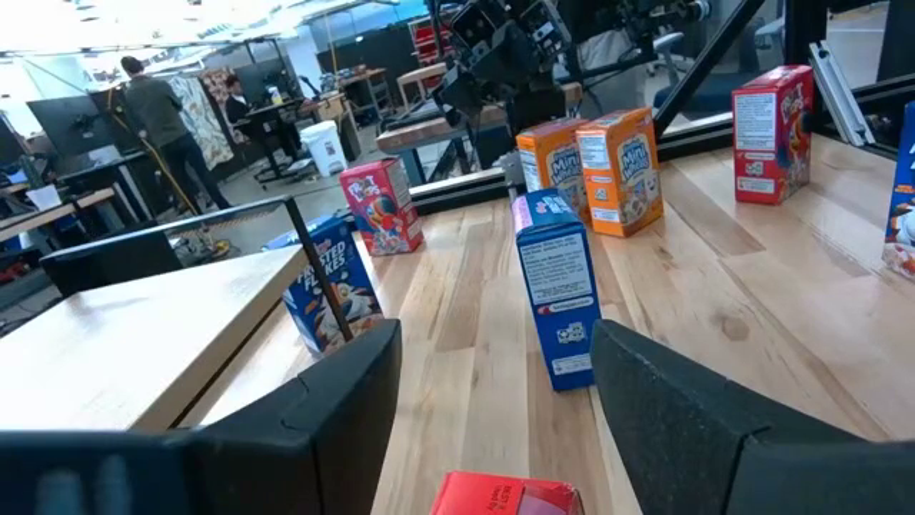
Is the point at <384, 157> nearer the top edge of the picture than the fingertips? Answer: yes
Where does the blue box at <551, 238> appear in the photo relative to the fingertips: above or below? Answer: above
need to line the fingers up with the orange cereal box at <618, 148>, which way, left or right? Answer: right
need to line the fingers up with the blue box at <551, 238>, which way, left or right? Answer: right
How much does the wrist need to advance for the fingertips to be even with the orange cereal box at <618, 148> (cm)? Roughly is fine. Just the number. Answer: 39
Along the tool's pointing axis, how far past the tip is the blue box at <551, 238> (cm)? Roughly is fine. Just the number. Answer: 17
